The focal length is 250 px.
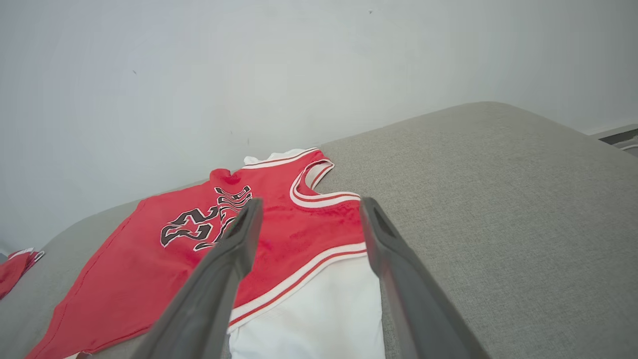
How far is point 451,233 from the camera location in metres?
0.24

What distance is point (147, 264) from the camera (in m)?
0.32

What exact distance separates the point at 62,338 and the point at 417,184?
1.501 feet

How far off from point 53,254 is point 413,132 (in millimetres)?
712

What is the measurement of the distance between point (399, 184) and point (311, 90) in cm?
38.6

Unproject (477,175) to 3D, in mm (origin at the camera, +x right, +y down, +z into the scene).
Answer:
(190, -4, 288)

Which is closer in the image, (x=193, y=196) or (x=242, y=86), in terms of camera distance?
(x=193, y=196)

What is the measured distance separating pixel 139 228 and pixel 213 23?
441mm

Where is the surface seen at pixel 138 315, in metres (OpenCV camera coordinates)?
(-0.193, 0.149, 0.256)

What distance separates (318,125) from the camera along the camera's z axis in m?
0.65

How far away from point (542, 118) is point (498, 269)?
327 mm

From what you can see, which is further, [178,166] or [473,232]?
[178,166]

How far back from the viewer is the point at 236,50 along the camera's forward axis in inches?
21.67

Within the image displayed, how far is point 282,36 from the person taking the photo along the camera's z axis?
53.9 centimetres

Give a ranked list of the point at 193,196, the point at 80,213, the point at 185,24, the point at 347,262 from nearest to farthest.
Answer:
the point at 347,262 < the point at 193,196 < the point at 185,24 < the point at 80,213

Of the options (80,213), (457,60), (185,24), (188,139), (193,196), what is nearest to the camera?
(193,196)

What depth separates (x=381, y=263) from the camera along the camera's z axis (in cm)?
8.4

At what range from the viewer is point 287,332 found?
200mm

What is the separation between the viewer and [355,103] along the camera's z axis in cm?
62.2

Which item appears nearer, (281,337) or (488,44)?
(281,337)

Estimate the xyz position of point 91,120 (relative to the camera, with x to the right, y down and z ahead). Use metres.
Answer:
(-0.588, -0.151, 0.615)

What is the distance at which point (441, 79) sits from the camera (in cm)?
59.7

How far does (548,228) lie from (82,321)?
1.665ft
